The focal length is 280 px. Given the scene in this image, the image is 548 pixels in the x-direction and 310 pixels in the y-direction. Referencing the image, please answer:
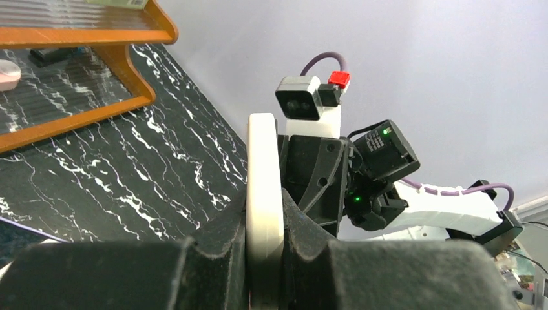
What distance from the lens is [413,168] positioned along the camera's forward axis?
33.3 cm

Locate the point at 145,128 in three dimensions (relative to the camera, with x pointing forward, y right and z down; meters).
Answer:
(0.557, -0.248, -0.059)

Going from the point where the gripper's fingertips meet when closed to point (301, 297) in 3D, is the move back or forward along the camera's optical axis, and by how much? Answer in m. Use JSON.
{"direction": "back", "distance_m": 0.092}

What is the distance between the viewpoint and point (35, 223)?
342 mm

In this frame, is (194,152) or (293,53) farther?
(293,53)

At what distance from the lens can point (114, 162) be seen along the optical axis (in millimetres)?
466

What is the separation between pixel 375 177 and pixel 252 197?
0.26 meters

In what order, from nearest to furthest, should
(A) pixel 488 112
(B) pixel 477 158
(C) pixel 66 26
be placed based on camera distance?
(C) pixel 66 26, (A) pixel 488 112, (B) pixel 477 158

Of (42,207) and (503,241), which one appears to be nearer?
(42,207)

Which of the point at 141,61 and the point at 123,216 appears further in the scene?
the point at 141,61

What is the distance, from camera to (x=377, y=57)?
65.2cm

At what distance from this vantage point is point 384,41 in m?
0.64

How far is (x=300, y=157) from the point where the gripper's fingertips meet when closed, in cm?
13.4

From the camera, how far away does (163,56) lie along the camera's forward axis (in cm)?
73.4

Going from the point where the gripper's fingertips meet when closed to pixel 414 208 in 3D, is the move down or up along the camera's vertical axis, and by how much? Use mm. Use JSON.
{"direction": "down", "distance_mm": 53}

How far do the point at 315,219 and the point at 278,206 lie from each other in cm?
16.9

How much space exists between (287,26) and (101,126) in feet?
1.57

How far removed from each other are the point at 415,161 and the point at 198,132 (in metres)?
0.49

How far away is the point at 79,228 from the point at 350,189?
0.36 meters

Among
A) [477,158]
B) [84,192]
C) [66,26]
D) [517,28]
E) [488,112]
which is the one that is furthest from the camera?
[477,158]

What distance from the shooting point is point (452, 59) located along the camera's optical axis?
1.995 ft

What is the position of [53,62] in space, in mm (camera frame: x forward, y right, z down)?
(469, -366, -161)

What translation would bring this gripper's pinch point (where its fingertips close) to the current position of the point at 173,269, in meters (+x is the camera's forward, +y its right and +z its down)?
(-0.115, -0.009, -0.004)

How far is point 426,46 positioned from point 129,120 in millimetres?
647

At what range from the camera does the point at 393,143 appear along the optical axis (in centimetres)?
30.0

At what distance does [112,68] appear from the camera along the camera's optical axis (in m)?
0.57

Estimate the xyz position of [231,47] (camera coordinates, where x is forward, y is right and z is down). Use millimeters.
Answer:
(751, -101, -297)
